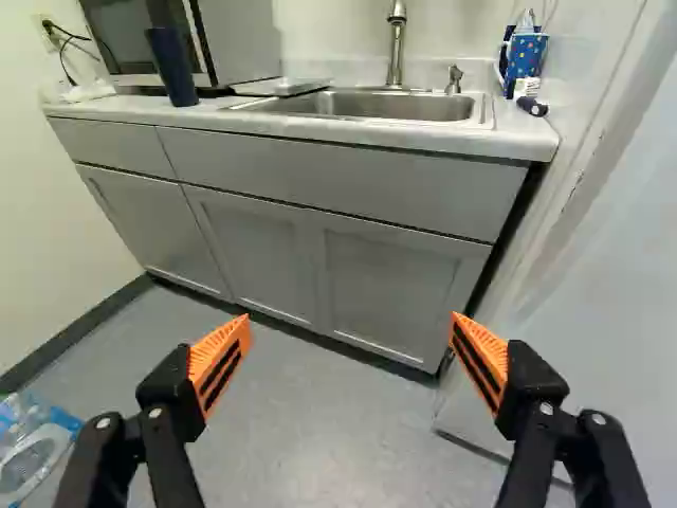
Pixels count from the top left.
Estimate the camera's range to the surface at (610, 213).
Looks like 28.5cm.
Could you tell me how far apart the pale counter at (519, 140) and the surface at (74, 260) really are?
152.3cm
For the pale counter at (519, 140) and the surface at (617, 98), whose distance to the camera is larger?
The pale counter at (519, 140), it's more distant.
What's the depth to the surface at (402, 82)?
The surface at (402, 82) sits about 85.6cm away.
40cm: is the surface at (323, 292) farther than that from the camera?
yep
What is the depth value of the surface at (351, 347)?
Around 95.7cm.
